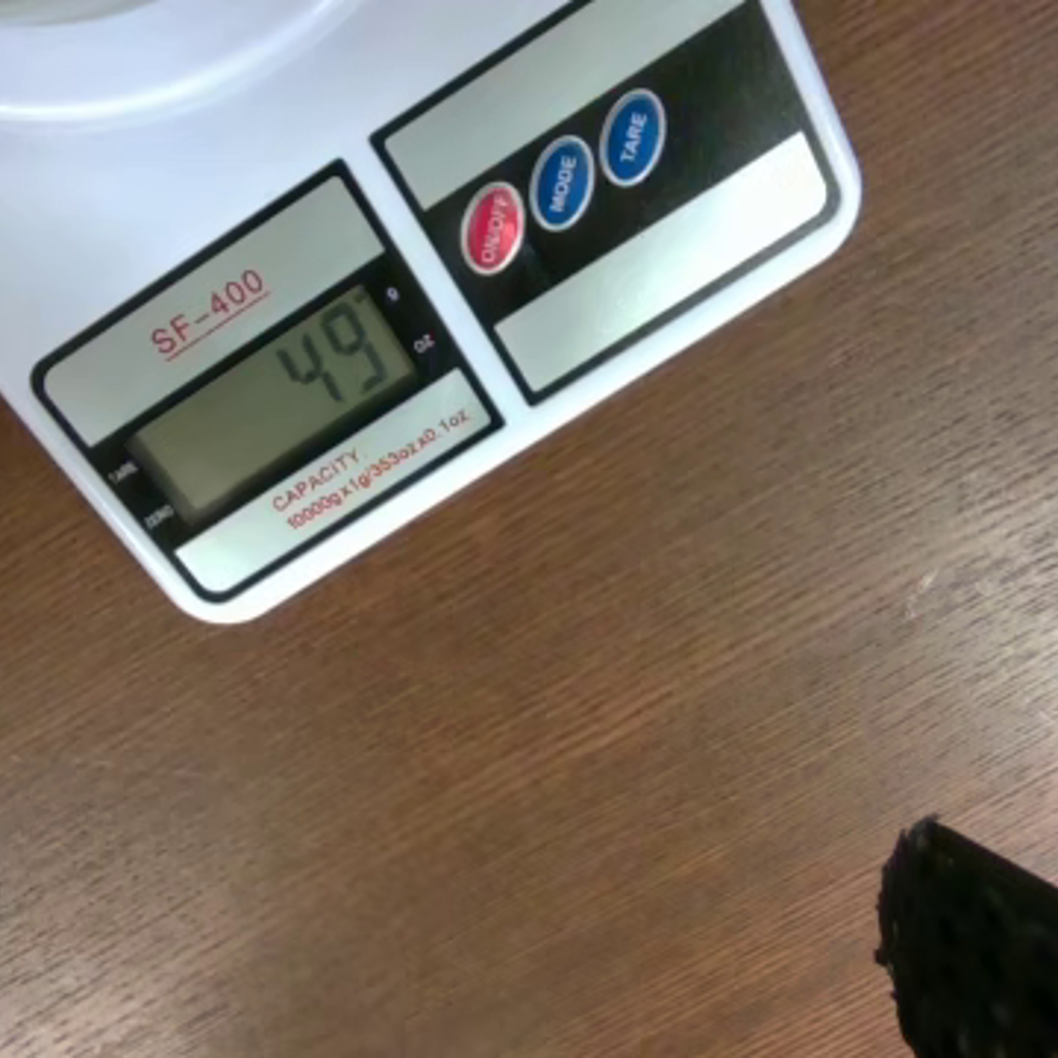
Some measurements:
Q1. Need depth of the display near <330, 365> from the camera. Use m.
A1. 0.175 meters

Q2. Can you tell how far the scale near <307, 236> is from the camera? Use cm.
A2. 16.7 centimeters

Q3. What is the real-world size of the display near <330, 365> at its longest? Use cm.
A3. 5.0 centimeters

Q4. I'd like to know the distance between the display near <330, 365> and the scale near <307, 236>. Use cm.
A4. 2.3 centimeters

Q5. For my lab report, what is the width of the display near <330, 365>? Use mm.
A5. 19 millimeters

